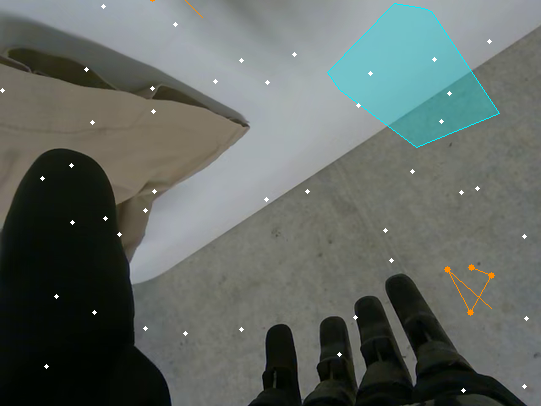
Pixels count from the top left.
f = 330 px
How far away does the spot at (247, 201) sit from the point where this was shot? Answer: 0.733 m.
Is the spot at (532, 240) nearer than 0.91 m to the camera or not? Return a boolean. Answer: True
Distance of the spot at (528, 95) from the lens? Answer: 0.578 m.
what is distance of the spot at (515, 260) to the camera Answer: 0.583 m.
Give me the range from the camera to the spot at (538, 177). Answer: 0.570 m.
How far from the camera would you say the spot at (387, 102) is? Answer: 0.584 m.
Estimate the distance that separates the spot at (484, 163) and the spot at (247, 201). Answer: 0.467 m.
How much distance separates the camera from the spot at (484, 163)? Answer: 0.608 m.
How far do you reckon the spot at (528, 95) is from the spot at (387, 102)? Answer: 0.248 m.
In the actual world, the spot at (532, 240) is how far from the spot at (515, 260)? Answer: 0.044 m.
